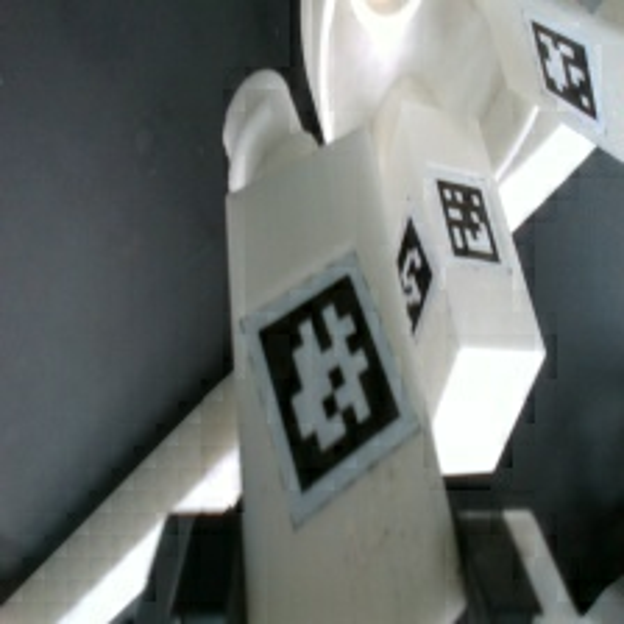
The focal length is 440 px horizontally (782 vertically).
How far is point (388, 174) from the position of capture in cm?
17.1

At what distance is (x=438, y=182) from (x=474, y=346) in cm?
3.9

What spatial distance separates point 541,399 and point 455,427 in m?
0.22

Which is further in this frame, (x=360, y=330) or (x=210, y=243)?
(x=210, y=243)

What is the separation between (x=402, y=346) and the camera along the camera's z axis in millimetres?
81

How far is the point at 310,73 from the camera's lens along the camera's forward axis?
168 millimetres

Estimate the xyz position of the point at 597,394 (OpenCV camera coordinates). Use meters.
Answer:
(0.221, 0.039, 0.347)

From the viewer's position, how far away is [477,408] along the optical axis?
0.14 meters

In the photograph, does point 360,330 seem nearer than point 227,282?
Yes

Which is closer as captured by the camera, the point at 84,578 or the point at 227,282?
the point at 227,282

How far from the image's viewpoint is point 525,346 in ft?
0.46

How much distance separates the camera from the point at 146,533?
0.23 meters

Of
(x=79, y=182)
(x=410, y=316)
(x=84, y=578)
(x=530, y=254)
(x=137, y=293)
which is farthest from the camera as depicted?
(x=530, y=254)

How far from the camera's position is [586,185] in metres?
0.25

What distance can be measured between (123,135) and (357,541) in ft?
0.48

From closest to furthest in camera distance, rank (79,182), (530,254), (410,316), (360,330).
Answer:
1. (360,330)
2. (410,316)
3. (79,182)
4. (530,254)

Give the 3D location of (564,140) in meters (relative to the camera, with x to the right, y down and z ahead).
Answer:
(0.108, -0.041, 0.193)

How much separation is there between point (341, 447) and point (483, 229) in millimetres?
101

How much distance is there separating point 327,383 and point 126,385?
176 mm

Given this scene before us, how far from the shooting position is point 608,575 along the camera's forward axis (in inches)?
19.73

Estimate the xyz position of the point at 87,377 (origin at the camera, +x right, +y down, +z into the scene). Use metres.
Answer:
(-0.112, 0.019, 0.216)

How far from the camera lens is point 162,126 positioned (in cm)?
17.9

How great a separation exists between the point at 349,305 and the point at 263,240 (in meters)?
0.02
